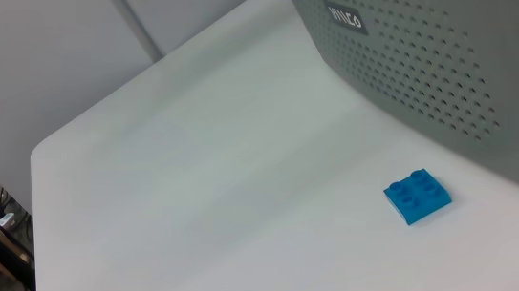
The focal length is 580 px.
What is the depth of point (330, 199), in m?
0.429
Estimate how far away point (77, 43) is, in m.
0.797
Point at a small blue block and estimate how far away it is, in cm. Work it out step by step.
Position in the image: (416, 196)
Opposite edges: (396, 207), (439, 183)
Apparent size = √((439 - 396)² + (207 - 183)²) = 49 px
Real size ≈ 3.1 cm
Depth = focal length · real size / apparent size = 580 · 3.1 / 49 = 36.7 cm
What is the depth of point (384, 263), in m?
0.363
